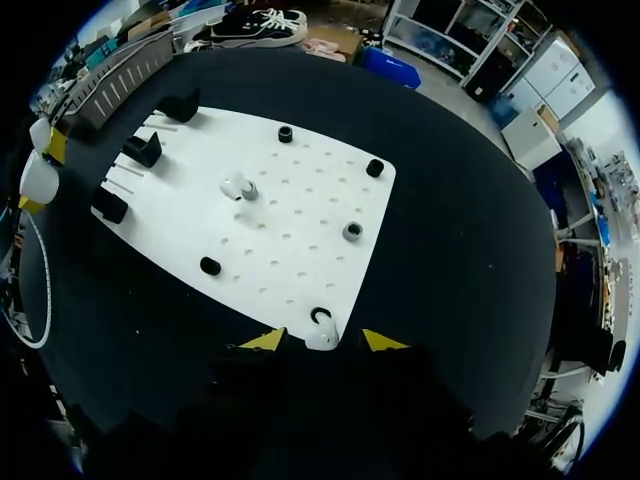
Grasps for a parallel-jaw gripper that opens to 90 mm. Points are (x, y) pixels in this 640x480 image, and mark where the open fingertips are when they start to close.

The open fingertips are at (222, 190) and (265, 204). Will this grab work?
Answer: Yes

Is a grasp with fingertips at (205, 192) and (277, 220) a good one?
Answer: Yes

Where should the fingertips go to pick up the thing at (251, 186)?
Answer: [[220, 218], [263, 173]]

